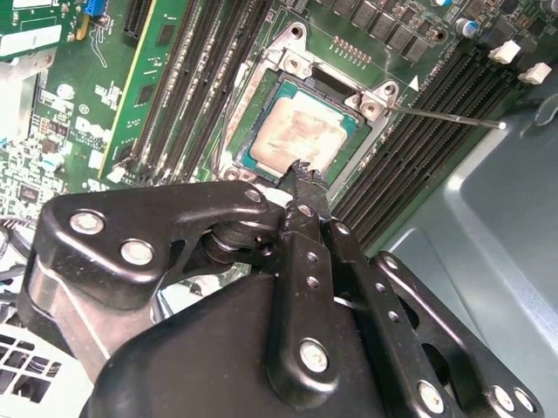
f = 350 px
depth reading for point <60, 266>: 2.6 inches
measured depth of point <49, 145>: 7.7 inches
camera range to point <530, 359>: 5.0 inches
depth order point <315, 328> vs point <22, 266> - farther: point <22, 266>
